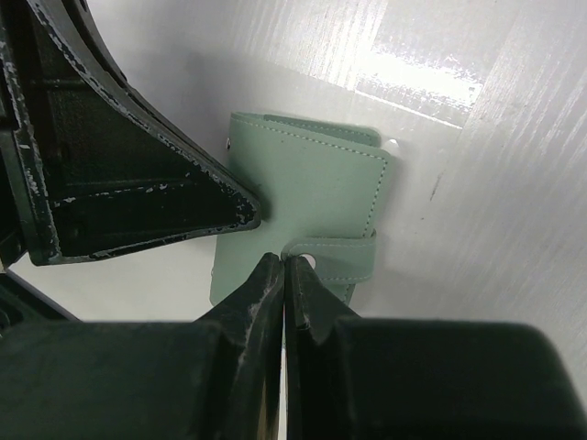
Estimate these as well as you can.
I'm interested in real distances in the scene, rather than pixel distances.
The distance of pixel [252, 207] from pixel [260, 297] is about 0.071 m.
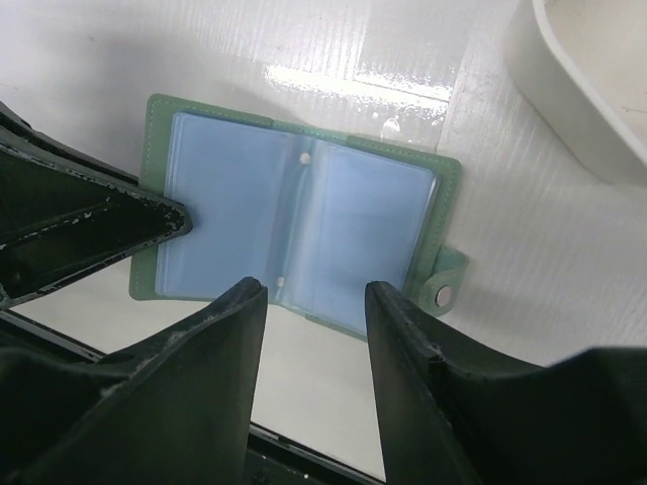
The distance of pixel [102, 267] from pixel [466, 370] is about 0.166 m.
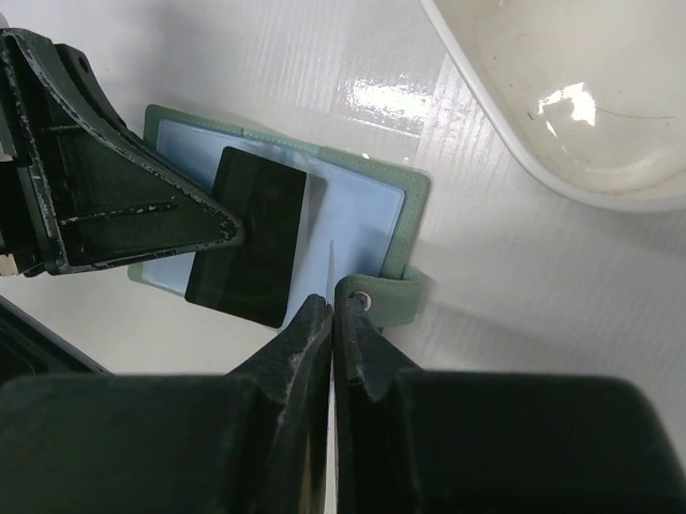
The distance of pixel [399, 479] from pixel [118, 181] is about 0.199 m.
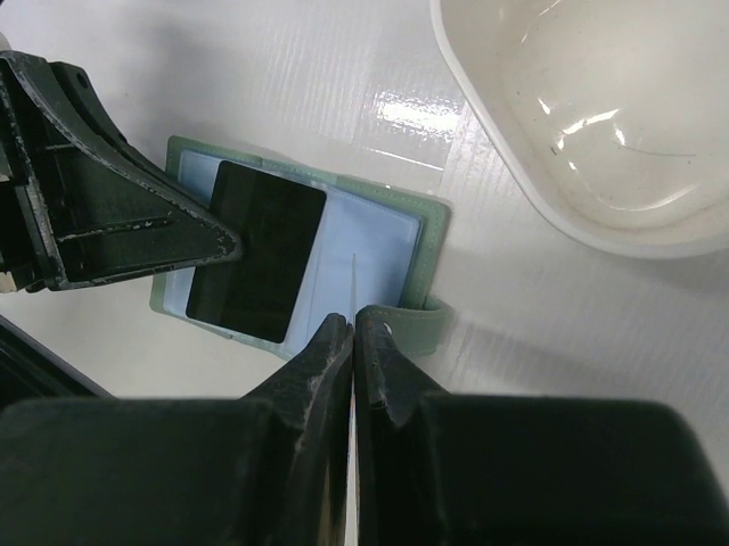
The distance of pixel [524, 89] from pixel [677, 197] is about 0.069 m.
